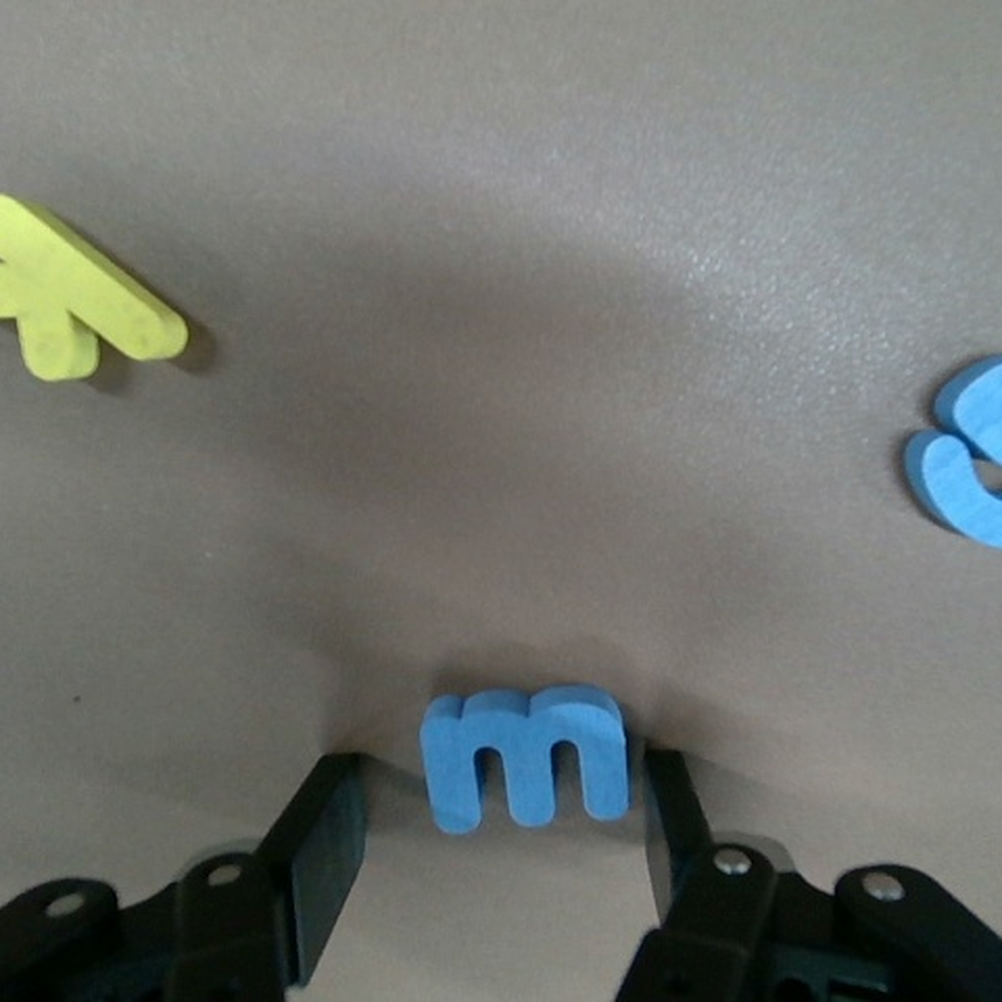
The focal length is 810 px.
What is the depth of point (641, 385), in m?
0.135
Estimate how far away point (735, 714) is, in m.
0.149
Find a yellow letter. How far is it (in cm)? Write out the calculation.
Location: (55, 314)
Edges: (23, 363), (99, 250)
Apparent span = sqrt((99 - 23)^2 + (363 - 250)^2) = 136 px
Physical span: about 2.2 cm
Distance = focal length * physical span / apparent span = 810 * 2.2 / 136 = 13.1 cm
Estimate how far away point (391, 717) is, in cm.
14.9
